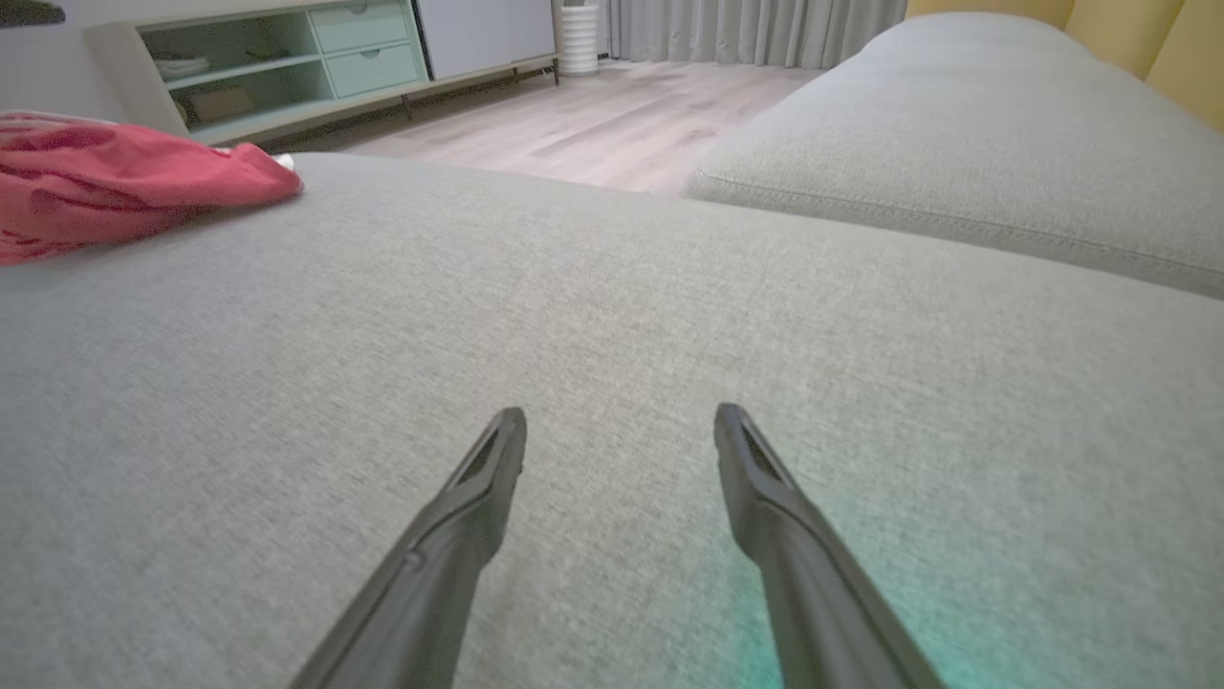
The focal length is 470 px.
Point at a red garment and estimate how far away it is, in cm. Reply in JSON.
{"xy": [103, 183], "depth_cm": 24.8}
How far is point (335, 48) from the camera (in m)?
1.71
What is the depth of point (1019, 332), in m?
0.17
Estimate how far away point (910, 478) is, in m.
0.12
